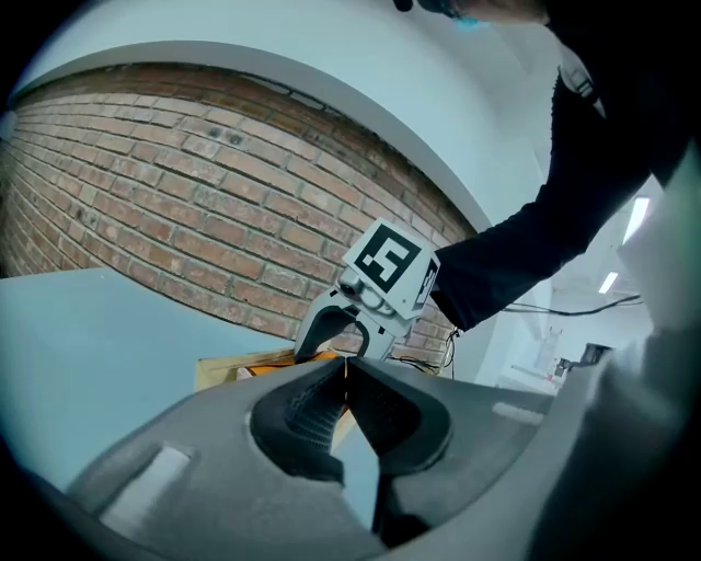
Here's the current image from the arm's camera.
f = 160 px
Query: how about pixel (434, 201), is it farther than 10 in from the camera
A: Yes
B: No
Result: A
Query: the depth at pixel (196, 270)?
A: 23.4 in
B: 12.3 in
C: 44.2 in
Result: B
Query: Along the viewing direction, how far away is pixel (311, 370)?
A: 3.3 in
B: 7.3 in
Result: A
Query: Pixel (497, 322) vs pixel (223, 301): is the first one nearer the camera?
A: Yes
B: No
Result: B
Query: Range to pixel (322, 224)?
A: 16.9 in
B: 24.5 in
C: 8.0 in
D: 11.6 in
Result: A
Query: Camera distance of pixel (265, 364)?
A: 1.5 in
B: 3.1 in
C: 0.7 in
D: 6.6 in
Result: D
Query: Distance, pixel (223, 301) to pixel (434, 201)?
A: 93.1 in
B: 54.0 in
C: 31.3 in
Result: C
